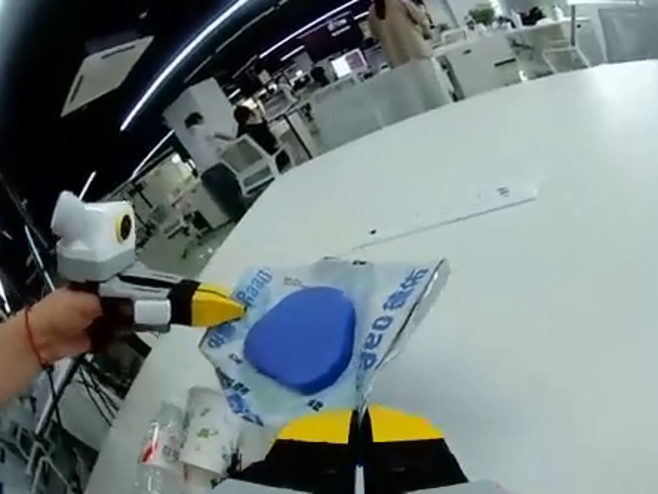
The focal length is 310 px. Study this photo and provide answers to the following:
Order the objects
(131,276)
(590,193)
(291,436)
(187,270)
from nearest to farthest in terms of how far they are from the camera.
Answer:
1. (291,436)
2. (131,276)
3. (590,193)
4. (187,270)

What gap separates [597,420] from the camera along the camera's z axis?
123 millimetres

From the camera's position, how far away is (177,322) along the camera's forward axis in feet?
0.774

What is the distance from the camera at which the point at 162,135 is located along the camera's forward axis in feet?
16.694

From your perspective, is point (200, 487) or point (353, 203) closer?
point (200, 487)

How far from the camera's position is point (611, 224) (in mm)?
226

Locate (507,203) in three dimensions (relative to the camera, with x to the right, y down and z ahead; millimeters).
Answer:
(224, -58, 347)

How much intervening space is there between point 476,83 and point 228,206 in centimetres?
308.8

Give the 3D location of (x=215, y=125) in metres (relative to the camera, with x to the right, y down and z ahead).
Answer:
(-2.152, -2.297, 5.317)

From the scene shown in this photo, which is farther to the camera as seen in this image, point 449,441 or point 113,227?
point 113,227

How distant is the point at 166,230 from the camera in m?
4.356

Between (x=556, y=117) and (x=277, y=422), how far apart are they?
25.70 inches

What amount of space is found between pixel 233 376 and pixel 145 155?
20.172ft

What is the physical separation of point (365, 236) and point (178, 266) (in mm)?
4313

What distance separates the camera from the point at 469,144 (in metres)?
0.534

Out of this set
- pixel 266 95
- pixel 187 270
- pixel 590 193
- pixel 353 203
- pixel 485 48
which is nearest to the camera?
pixel 590 193

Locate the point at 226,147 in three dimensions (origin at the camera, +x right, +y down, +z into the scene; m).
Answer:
(-1.002, -0.965, 2.813)

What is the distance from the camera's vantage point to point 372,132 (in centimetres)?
103.9

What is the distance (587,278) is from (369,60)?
10.997 feet

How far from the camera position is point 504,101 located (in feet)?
2.082

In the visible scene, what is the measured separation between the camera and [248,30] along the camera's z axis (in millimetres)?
4559

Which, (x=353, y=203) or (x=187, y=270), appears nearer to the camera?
(x=353, y=203)

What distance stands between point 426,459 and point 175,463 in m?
0.338
